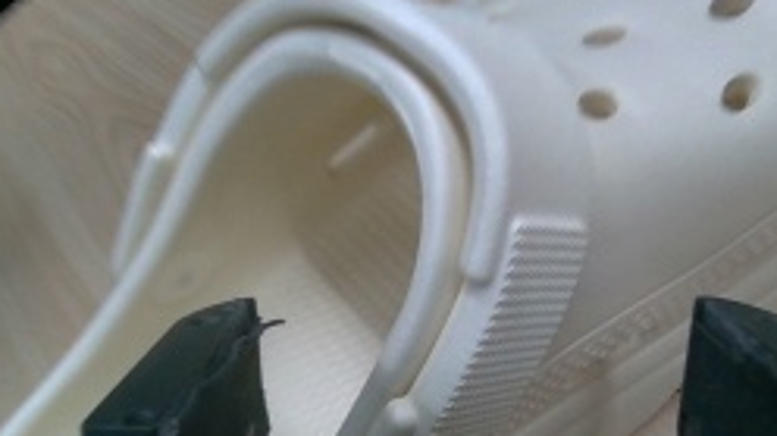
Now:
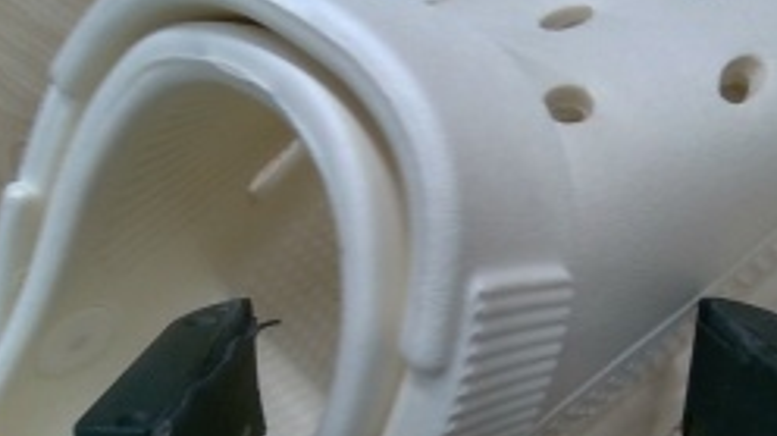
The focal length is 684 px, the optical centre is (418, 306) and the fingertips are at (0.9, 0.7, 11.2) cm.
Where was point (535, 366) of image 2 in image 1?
[556, 293]
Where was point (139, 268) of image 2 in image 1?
[235, 223]
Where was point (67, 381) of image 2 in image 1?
[169, 313]
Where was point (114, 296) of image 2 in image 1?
[216, 244]
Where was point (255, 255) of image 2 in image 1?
[328, 221]
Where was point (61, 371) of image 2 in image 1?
[168, 302]
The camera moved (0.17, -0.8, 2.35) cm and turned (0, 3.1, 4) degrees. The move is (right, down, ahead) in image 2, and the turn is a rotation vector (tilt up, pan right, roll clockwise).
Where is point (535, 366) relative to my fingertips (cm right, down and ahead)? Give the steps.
In image 1: (556, 293)
Lens distortion: small
With the camera's turn undone = (556, 293) rotated by (0, -3.1, -4) degrees = (517, 285)
Shift in y = 285 − 366 = -81 px
Pixels from centre = 285 − 306 = -21 px
Depth = (focal length × move down − pixels from centre × move ahead) / shift = (684 × (-0.8) − (-21) × 2.35) / (-81) = (-547.2 − (-49.35)) / (-81) = -497.85 / (-81) = 6.1 cm
Right of the camera = (x − centre x) × depth / focal length = (535 − 418) × 6.1 / 684 = 1.0 cm
Down from the camera = (y − centre y) × depth / focal length = (366 − 306) × 6.1 / 684 = 0.5 cm
Offset = (right, down, depth) − fingertips = (1.0, 0.5, 6.1) − (0.9, 0.7, 11.2) = (0.1, -0.2, -5.1) cm
Between the fingers? maybe
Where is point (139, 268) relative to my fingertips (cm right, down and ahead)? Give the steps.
In image 1: (235, 223)
Lens distortion: small
With the camera's turn undone = (235, 223) rotated by (0, -3.1, -4) degrees = (189, 236)
Shift in x = 189 − 139 = 50 px
Pixels from centre = 189 − 418 = -229 px
Depth = (focal length × move right − pixels from centre × move ahead) / shift = (684 × 0.17 − (-229) × 2.35) / 50 = (116.28 − (-538.15)) / 50 = 654.43 / 50 = 13.1 cm
Right of the camera = (x − centre x) × depth / focal length = (139 − 418) × 13.1 / 684 = -5.3 cm
Down from the camera = (y − centre y) × depth / focal length = (268 − 306) × 13.1 / 684 = -0.7 cm
Offset = (right, down, depth) − fingertips = (-5.3, -0.7, 13.1) − (0.9, 0.7, 11.2) = (-6.2, -1.4, 1.9) cm
Between the fingers? no
